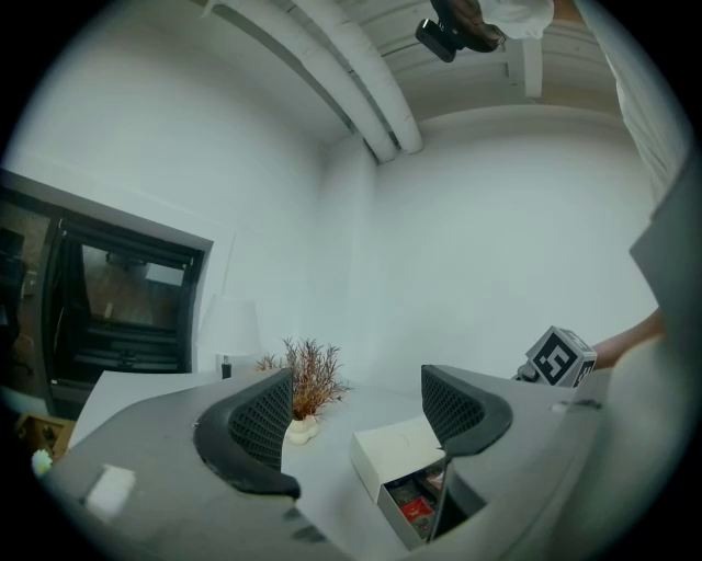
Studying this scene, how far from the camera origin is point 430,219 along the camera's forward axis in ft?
2.989

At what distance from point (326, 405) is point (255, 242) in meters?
0.859

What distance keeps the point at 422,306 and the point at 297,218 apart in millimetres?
956

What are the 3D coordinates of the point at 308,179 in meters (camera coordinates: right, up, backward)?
(-0.331, 0.773, -1.108)

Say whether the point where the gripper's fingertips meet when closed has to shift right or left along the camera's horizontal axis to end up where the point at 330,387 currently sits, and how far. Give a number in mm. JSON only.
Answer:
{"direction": "left", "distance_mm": 66}

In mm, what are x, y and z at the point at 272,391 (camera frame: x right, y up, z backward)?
(-38, -52, -65)

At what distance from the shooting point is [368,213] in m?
1.045

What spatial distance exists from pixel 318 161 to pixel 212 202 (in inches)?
36.35

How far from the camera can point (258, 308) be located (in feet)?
2.730

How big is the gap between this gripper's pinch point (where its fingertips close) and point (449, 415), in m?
0.065

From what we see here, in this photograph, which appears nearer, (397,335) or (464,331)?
(464,331)

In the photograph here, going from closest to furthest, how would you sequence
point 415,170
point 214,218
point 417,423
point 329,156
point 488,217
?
1. point 417,423
2. point 214,218
3. point 488,217
4. point 415,170
5. point 329,156

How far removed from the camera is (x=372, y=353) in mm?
971

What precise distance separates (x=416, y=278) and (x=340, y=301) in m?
0.448

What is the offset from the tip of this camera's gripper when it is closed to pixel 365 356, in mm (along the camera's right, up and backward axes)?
(72, -409, -851)

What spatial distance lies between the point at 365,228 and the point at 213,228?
84.9 cm

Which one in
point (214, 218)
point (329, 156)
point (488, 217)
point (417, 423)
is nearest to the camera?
point (417, 423)

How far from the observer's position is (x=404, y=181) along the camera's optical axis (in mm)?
1045

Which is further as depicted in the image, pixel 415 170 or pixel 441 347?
pixel 415 170

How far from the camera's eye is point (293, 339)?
39.50 inches

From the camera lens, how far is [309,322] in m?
1.004

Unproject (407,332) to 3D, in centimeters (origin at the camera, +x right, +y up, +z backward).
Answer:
(30.7, -28.8, -88.2)

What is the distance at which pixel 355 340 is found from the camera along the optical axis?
902 millimetres

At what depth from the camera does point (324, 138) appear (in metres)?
1.178

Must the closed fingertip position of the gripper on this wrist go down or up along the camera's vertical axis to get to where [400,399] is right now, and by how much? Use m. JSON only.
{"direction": "down", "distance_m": 0.448}

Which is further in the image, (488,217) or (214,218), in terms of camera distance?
(488,217)

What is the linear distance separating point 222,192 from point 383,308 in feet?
3.622
